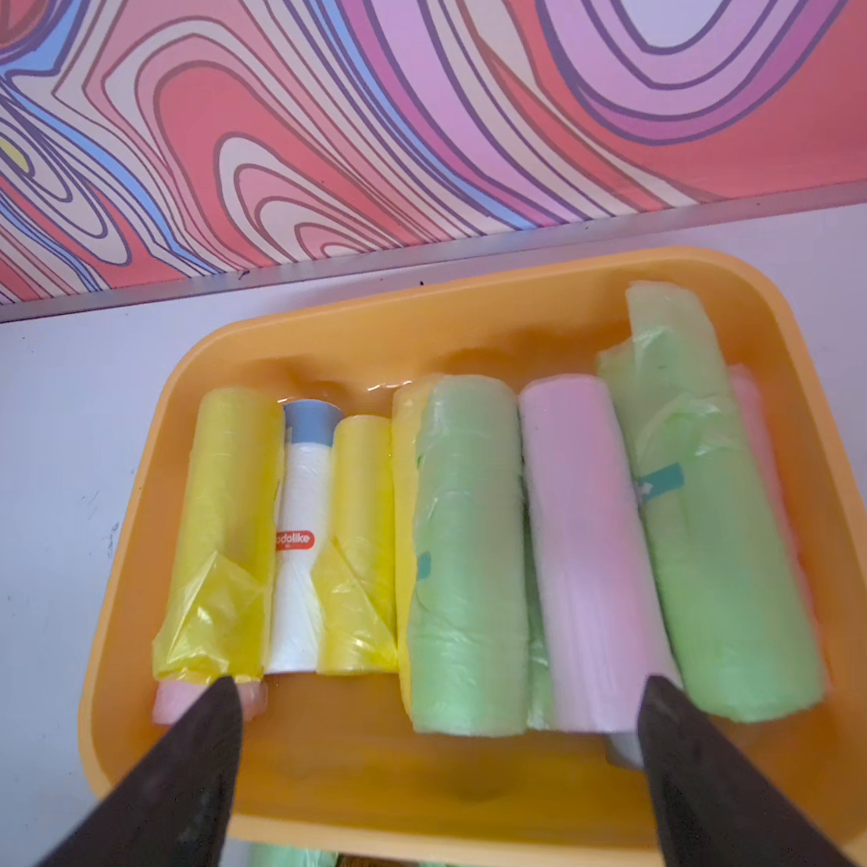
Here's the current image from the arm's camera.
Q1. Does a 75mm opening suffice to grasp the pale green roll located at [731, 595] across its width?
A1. Yes

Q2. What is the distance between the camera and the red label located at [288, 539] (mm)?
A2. 299mm

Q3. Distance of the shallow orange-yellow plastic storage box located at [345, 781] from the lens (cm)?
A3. 26.1cm

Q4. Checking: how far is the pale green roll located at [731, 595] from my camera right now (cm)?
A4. 19.1cm

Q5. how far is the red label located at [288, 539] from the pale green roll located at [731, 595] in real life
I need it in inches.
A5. 8.7in

